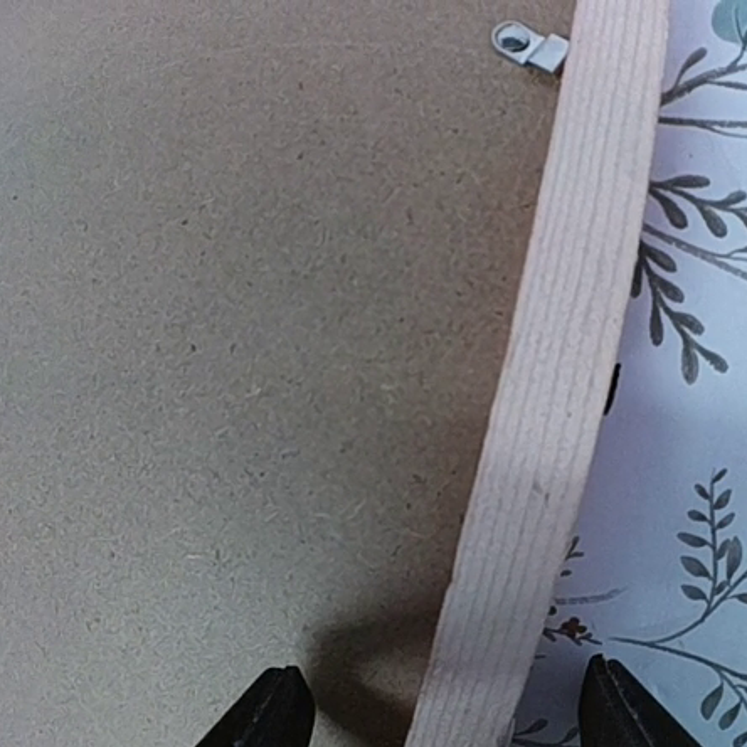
With respect to the fingers, the small metal clip @ 515,41 is located on the right.
Along the tool axis, the small metal clip @ 515,41 sits beyond the tool tip by two inches.
In the wrist camera image, the vertical offset of the small metal clip @ 515,41 from the gripper's pointing line is four inches up.
